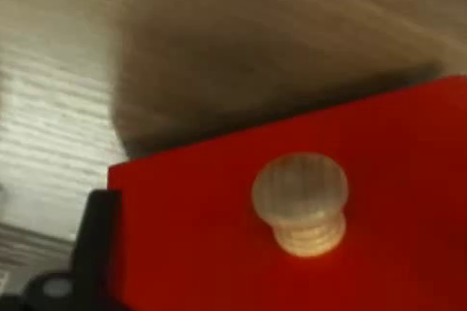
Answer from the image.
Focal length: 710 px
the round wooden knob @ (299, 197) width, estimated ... 23 millimeters.
